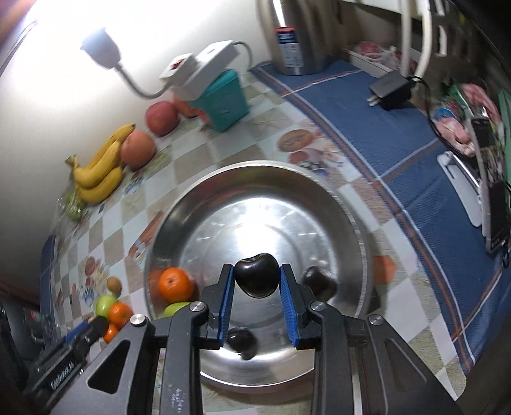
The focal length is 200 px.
3D distance between the green fruit at (107, 300) and the steel bowl at (245, 209) - 24.8 centimetres.
the dark cherry at (256, 274) measured width - 2.8 centimetres.
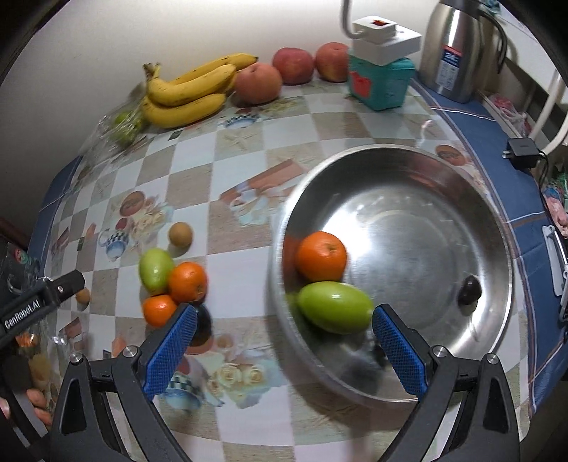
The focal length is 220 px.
3D distance between the orange at (320, 255) and the steel bowl at (415, 226) - 11.1 centimetres.
the orange at (320, 255) measured width - 3.8 centimetres.
